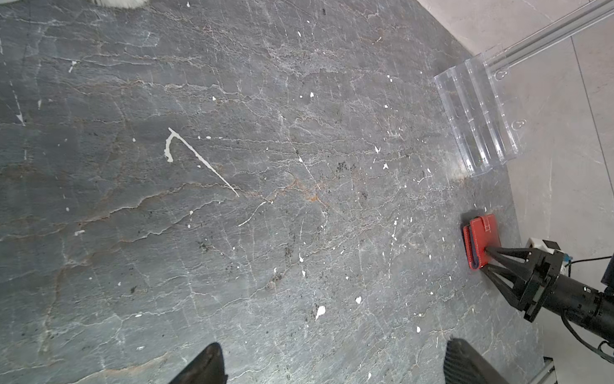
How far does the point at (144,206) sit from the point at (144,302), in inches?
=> The distance is about 2.4 in.
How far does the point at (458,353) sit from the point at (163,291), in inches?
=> The distance is about 7.4 in.
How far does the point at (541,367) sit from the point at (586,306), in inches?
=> The distance is about 12.1 in.
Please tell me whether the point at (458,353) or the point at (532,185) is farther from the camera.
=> I'd go with the point at (532,185).
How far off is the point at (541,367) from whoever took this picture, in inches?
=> Close to 21.3 in.
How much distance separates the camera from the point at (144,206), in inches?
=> Roughly 8.1 in from the viewpoint.
